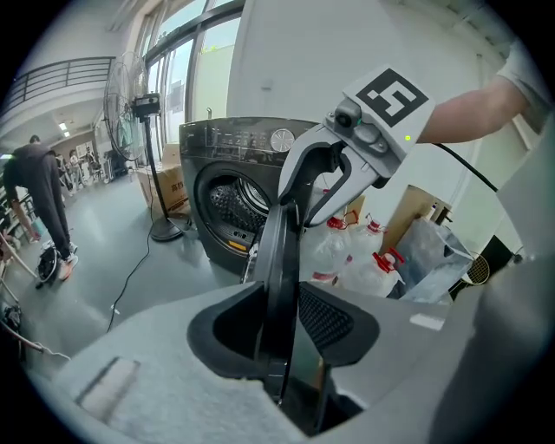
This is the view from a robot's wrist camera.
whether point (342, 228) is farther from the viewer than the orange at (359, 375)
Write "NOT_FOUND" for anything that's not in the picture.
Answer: NOT_FOUND
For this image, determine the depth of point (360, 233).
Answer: 79.2 cm.
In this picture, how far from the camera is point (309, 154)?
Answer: 15.2 cm.
